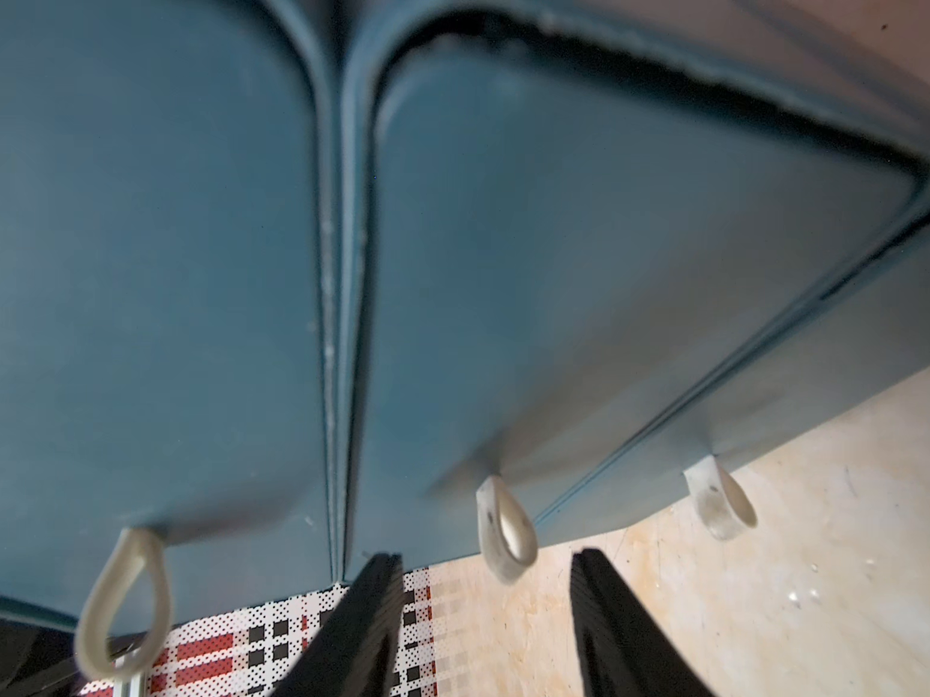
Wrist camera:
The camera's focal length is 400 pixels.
Do you know how far the fingertips are from the drawer handle @ (506, 535)?
Answer: 1.2 centimeters
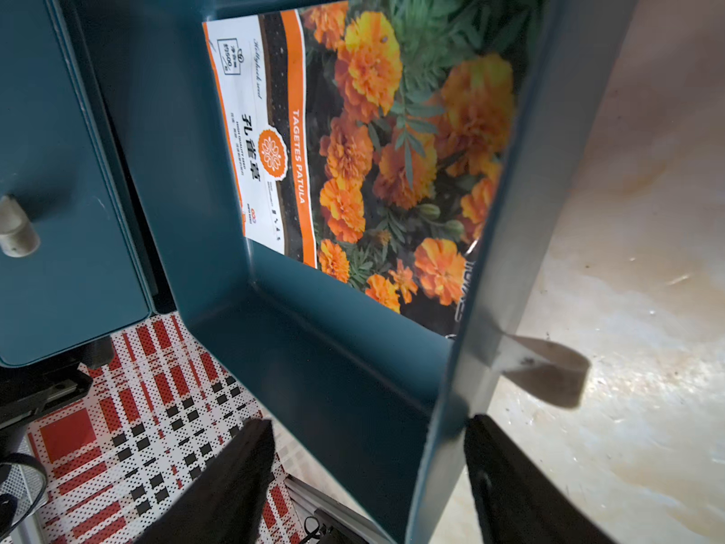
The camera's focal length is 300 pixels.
Do you know how far the fingertips are from the drawer handle @ (6, 223)?
Answer: 17.3 centimeters
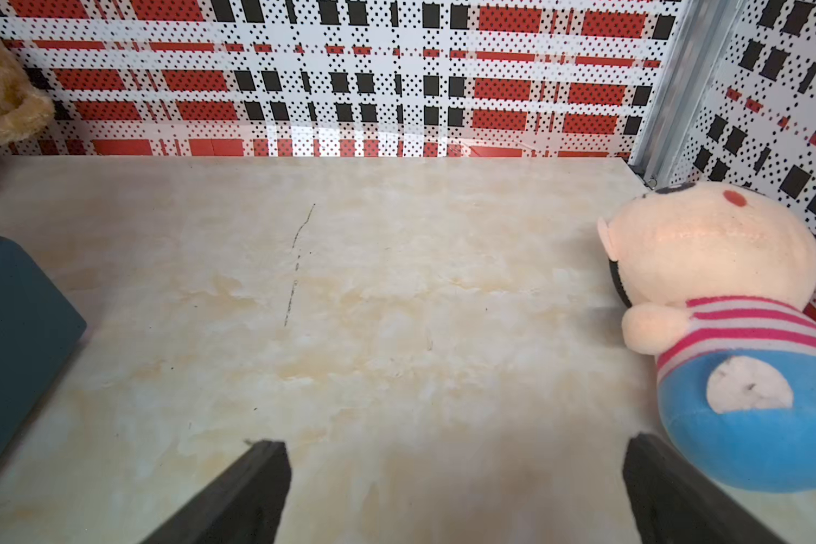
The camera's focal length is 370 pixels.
Do you know how far the fingertips are from the teddy bear @ (769, 409)?
Answer: 14.5 centimeters
